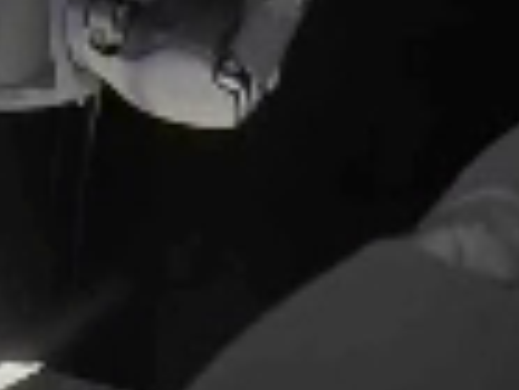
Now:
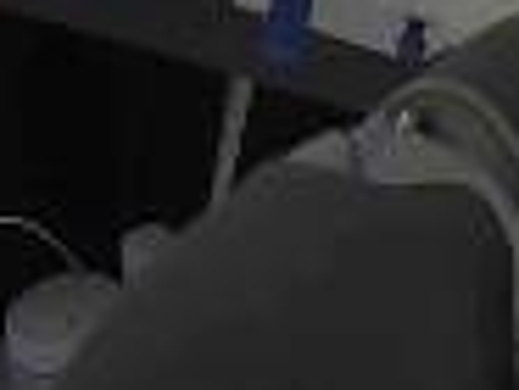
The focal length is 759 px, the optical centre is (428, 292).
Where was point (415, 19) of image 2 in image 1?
out of view
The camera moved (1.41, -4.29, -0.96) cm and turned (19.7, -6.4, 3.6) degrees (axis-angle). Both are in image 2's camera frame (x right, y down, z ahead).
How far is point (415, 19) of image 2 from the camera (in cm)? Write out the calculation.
Match in image 1: out of view, so can't triangulate
Estimated depth ≈ 31.3 cm
